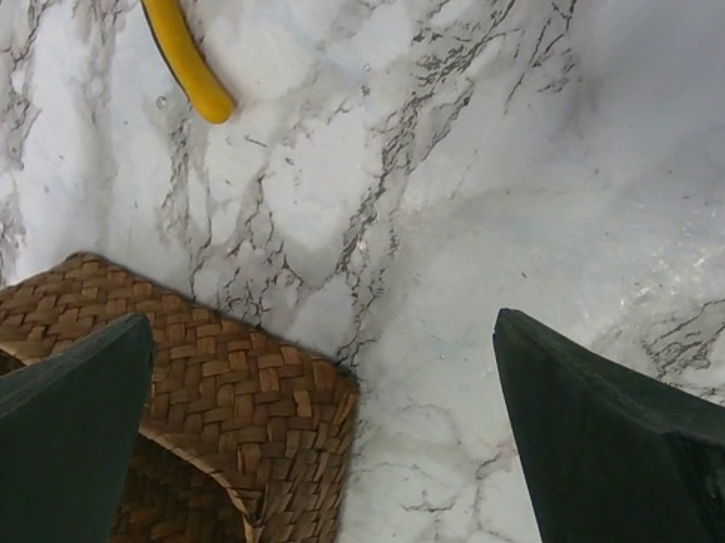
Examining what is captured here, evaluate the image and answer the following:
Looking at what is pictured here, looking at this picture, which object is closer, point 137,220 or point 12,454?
point 12,454

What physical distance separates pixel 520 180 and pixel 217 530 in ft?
0.782

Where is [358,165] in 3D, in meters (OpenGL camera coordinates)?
(-0.002, 0.041, -0.222)

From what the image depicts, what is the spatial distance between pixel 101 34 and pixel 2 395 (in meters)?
0.217

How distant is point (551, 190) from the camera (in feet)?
0.633

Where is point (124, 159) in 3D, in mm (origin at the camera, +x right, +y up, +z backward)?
(-118, 55, -281)

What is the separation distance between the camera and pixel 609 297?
19.9cm

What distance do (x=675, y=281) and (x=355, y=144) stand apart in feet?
0.389

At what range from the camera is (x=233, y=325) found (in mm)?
280

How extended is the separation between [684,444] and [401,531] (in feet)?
0.842

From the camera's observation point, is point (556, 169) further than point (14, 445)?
Yes

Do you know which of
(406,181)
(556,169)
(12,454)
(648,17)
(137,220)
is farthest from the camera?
(137,220)

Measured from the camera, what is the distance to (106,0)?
24.6 centimetres

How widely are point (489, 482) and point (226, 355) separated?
128mm

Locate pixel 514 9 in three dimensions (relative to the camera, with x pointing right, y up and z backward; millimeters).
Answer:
(46, 80, -175)

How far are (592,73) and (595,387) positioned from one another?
0.378 ft

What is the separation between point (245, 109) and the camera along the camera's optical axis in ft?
0.772

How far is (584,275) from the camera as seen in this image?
20.0 centimetres

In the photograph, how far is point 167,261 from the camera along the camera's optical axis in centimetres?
29.8

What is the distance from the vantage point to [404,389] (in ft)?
0.847

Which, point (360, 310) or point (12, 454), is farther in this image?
point (360, 310)

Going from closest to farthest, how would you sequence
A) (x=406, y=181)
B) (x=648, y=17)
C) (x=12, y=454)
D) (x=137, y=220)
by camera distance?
1. (x=12, y=454)
2. (x=648, y=17)
3. (x=406, y=181)
4. (x=137, y=220)

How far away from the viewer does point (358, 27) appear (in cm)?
20.0
